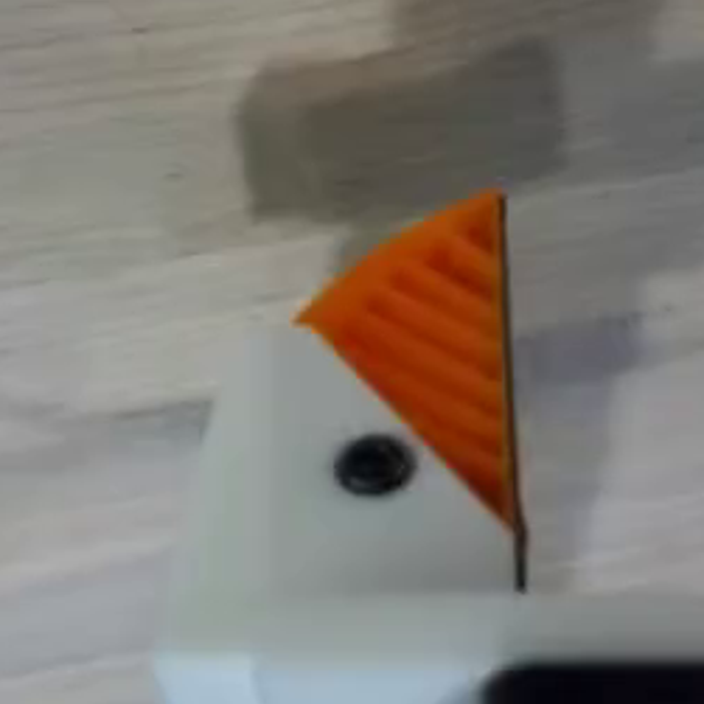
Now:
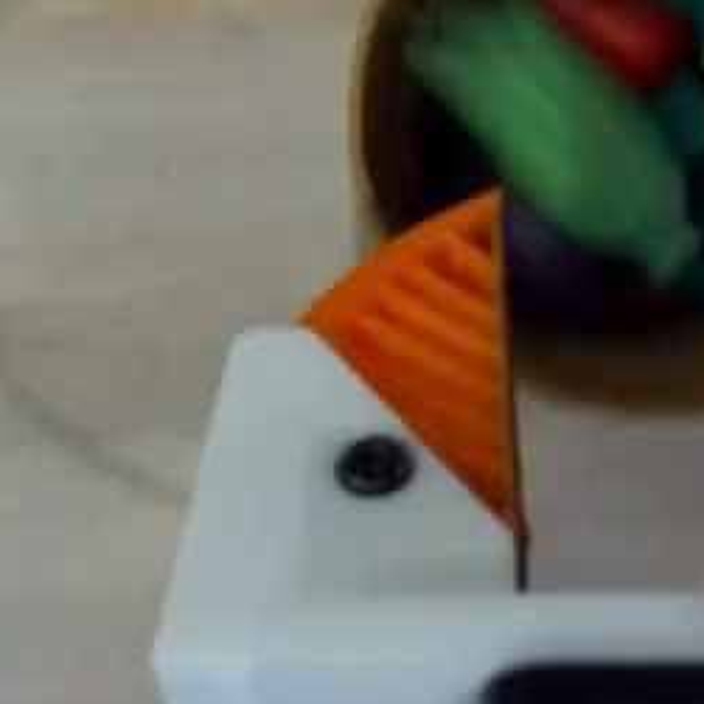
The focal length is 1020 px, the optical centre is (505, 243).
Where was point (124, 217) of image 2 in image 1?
out of view
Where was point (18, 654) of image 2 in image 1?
out of view
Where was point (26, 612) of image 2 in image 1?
out of view
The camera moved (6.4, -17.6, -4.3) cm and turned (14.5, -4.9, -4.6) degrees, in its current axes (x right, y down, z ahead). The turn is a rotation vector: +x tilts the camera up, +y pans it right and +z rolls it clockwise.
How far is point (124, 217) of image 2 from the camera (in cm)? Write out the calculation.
Same point in image 1: out of view, so can't triangulate
Depth ~ 32.5 cm
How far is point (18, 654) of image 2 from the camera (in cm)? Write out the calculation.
Same point in image 1: out of view, so can't triangulate
Depth ~ 33.0 cm
